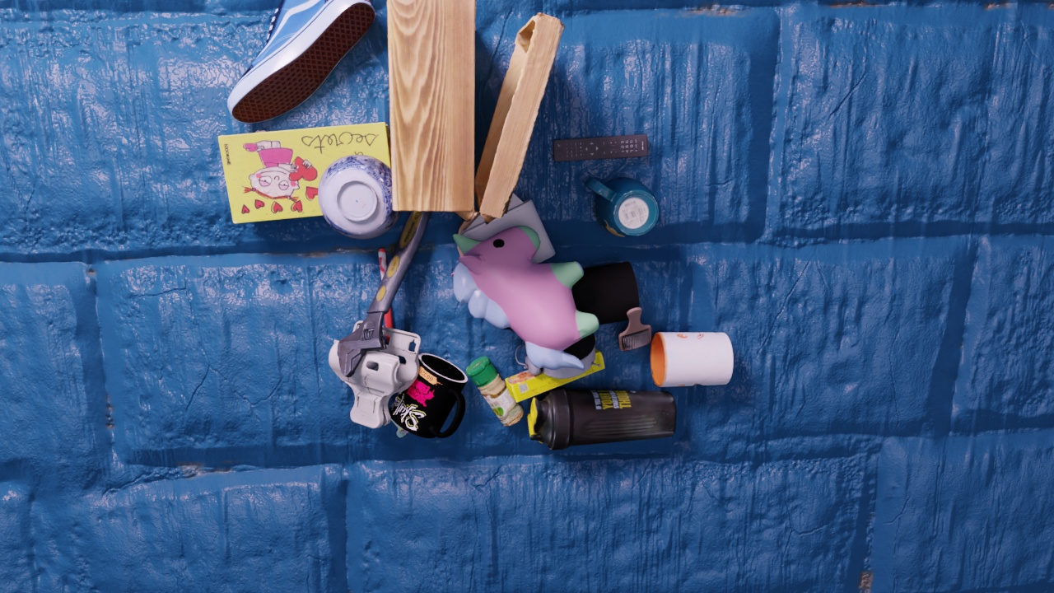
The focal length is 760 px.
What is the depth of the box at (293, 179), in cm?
103.8
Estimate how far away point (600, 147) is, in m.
1.085
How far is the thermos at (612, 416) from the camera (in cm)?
115.7
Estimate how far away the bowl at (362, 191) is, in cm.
99.4
